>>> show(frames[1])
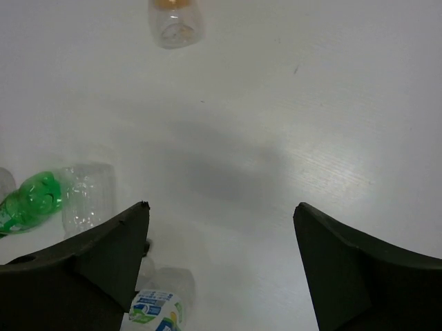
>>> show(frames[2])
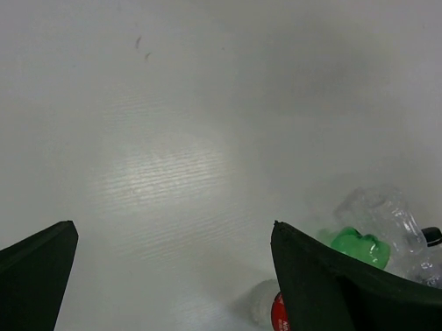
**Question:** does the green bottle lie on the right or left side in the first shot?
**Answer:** left

